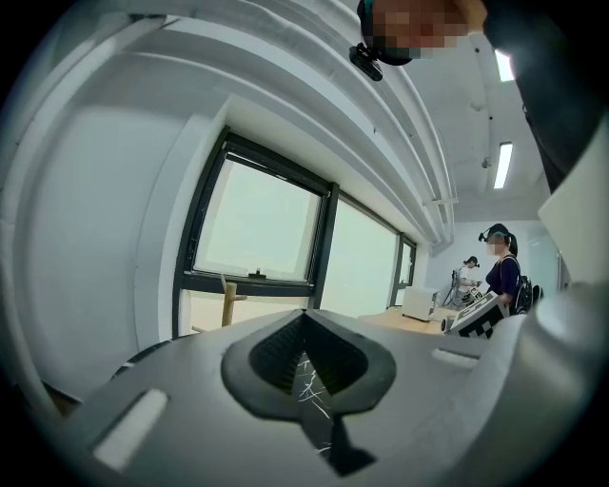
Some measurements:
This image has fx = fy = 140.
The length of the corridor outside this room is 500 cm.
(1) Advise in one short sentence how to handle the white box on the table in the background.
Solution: Grip it firmly on two opposite sides and lift it straight up, keeping it level.
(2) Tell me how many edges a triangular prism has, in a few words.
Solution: Nine edges
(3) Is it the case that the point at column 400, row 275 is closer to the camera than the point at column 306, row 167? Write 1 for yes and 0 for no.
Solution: 0
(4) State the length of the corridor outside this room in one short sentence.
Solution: The corridor outside this room is 500 cm long.
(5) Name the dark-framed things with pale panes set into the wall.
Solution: Windows
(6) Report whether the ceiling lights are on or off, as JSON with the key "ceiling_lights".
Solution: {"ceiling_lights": "on"}
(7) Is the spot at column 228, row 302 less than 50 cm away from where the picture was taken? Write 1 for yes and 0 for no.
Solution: 1
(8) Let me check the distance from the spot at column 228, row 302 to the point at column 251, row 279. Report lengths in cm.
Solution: 64.1 cm
